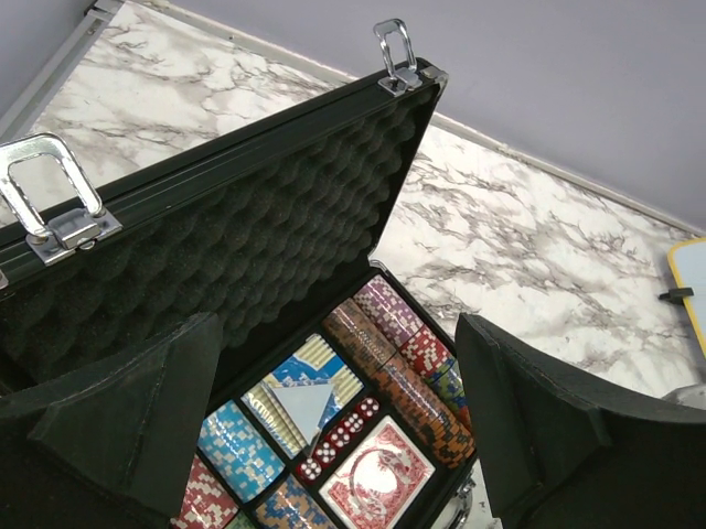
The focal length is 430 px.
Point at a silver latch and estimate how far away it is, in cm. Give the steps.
Pixel: (403, 79)
Edges: (384, 21), (402, 92)
Apparent span = √((402 - 384)² + (92 - 21)²) = 73 px
Real span ≈ 4.0 cm
Depth = focal length × real span / apparent span = 430 × 4.0 / 73 = 23.6 cm
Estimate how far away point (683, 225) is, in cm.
77.6
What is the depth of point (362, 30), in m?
0.576
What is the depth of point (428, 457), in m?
0.390
